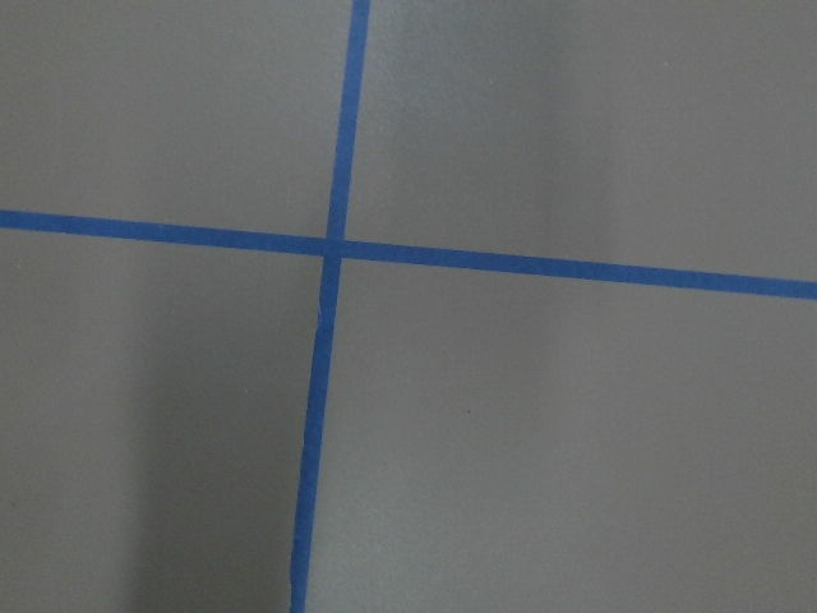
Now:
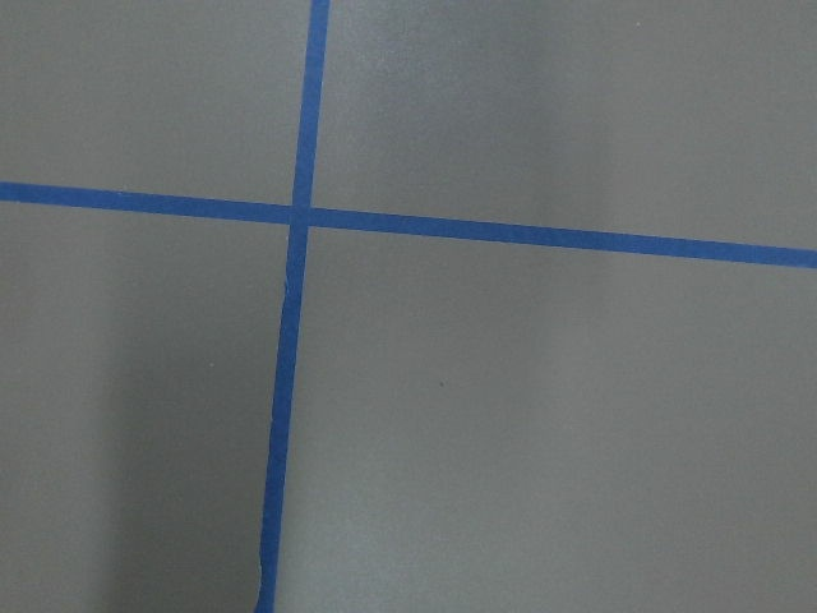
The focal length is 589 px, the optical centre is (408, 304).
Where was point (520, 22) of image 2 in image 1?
[547, 63]
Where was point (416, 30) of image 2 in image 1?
[447, 70]
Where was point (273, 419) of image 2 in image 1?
[305, 444]
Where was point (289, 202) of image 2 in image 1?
[323, 235]
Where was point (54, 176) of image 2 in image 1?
[98, 207]
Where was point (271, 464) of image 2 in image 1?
[302, 487]
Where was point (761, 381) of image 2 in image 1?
[775, 413]
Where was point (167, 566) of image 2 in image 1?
[201, 584]
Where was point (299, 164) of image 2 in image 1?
[333, 198]
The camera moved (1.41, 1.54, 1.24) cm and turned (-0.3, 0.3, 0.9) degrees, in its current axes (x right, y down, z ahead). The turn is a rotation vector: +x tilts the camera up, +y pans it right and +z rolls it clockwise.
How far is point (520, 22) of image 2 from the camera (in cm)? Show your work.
Match in image 1: (547, 63)
Lens distortion: small
Corrected for the turn = (547, 63) rotated by (0.3, -0.3, -0.9) degrees = (540, 58)
Shift in y = 58 - 22 = 36 px
Pixels from centre = 58 - 304 = -246 px
Depth = (focal length · move down - pixels from centre · move ahead) / shift = (589 · 1.54 - (-246) · 1.24) / 36 = (907.06 - (-305.04)) / 36 = 1212.1 / 36 = 33.7 cm
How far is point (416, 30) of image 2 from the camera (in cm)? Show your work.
Match in image 1: (447, 70)
Lens distortion: small
Corrected for the turn = (447, 70) rotated by (0.3, -0.3, -0.9) degrees = (440, 66)
Shift in y = 66 - 30 = 36 px
Pixels from centre = 66 - 304 = -238 px
Depth = (focal length · move down - pixels from centre · move ahead) / shift = (589 · 1.54 - (-238) · 1.24) / 36 = (907.06 - (-295.12)) / 36 = 1202.18 / 36 = 33.4 cm
